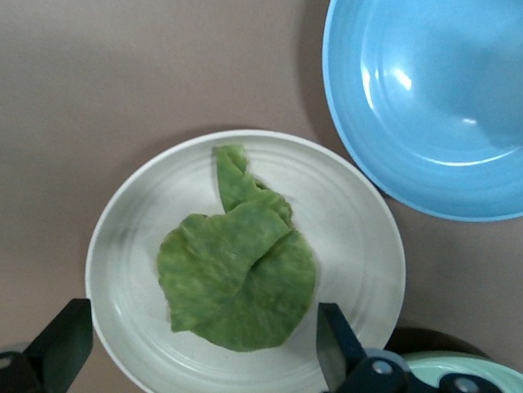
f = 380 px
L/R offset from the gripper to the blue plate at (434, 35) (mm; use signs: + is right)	131
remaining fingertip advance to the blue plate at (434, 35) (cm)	7.3
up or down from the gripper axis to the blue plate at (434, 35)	up
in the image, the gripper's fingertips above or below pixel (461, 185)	below
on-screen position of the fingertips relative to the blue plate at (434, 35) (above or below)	below
